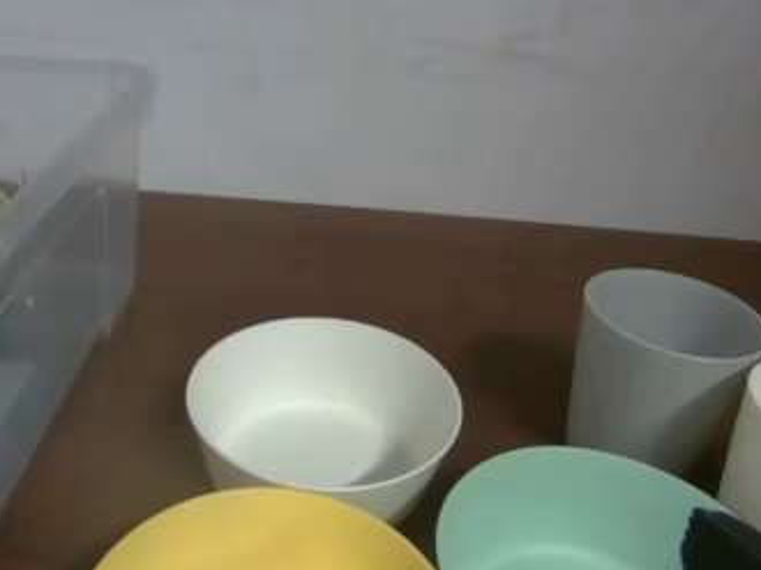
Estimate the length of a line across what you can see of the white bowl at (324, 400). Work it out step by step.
Real size ≈ 11.7 cm
Edge pixels: (187, 385), (454, 437)
Size in pixels = √((454 − 187)² + (437 − 385)²) = 272 px
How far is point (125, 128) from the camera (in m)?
0.394
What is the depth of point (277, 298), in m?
0.488
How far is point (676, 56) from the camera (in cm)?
53.9
